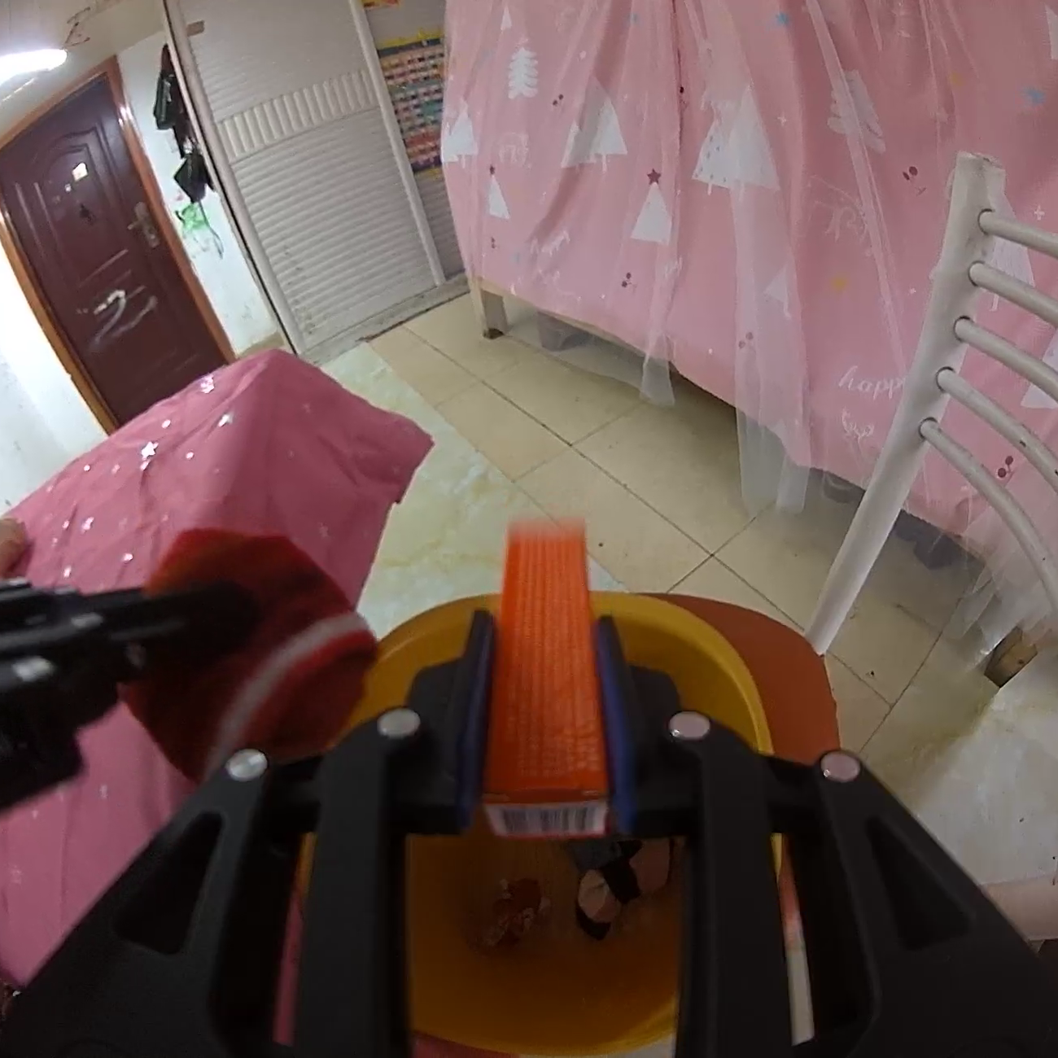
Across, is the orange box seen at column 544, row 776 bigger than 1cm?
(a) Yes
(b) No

a

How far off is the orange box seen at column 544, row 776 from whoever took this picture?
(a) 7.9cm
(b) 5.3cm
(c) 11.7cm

a

